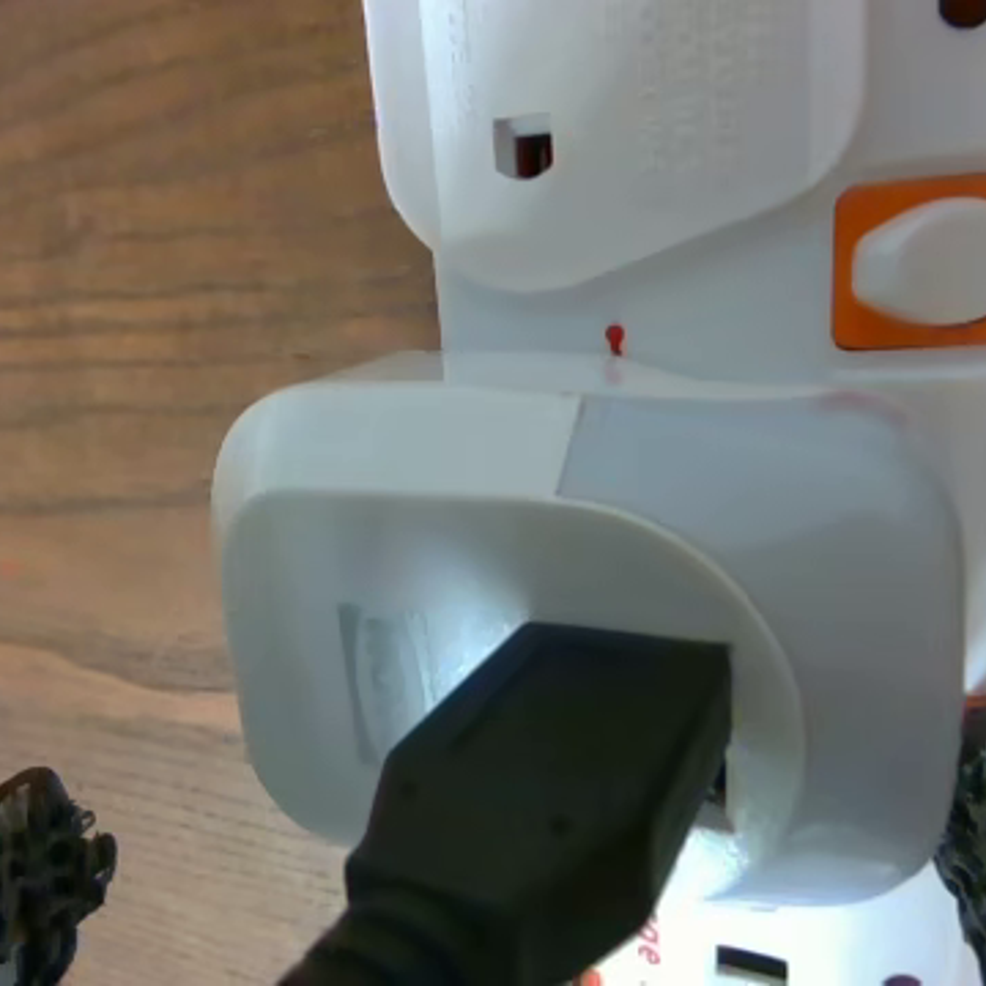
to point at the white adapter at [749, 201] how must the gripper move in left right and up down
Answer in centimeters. right: 2.6 cm; up: 6.1 cm
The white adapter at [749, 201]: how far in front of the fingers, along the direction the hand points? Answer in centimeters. about 1.5 cm
